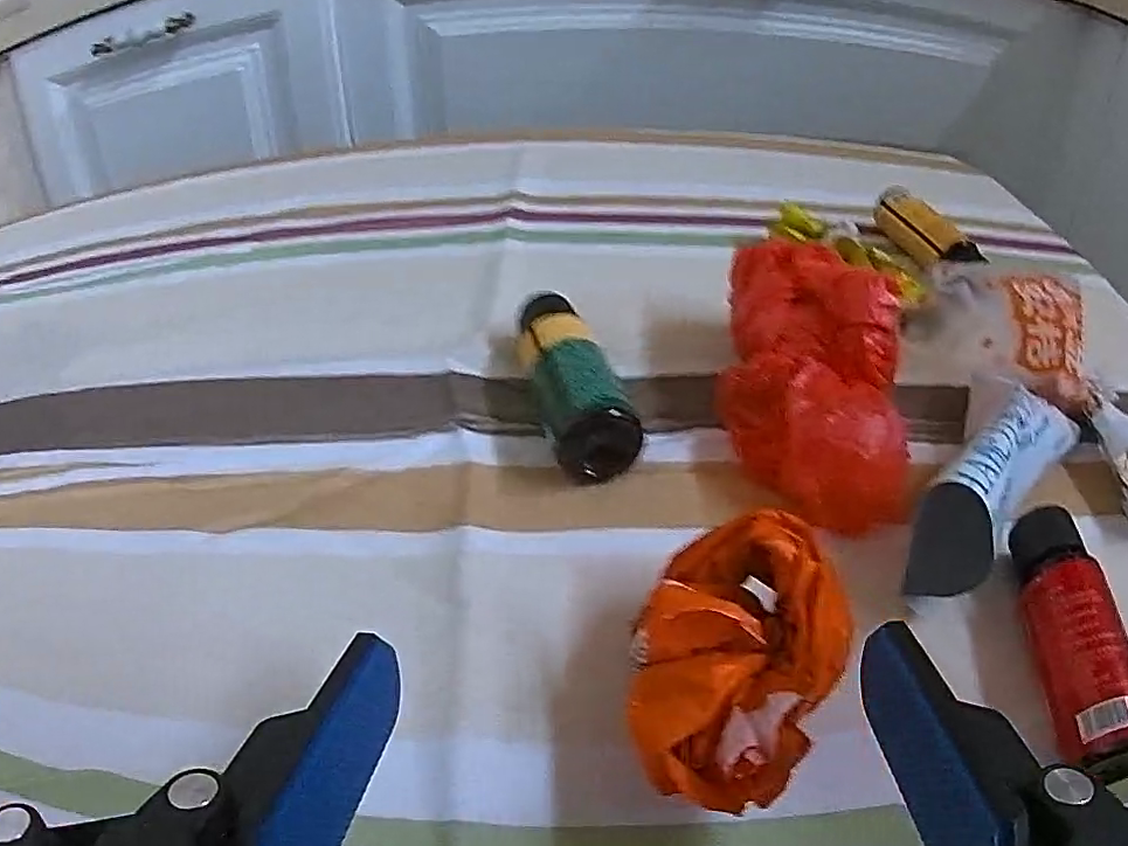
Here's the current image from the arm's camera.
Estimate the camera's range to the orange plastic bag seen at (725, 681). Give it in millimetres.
118 mm
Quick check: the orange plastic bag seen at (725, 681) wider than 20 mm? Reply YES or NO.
YES
